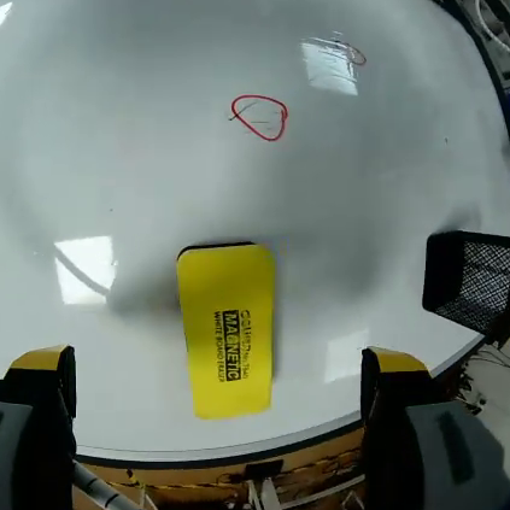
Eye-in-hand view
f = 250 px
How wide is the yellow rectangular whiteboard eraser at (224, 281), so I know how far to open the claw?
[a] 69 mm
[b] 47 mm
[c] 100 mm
b
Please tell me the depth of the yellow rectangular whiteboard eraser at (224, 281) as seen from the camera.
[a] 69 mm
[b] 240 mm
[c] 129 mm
c
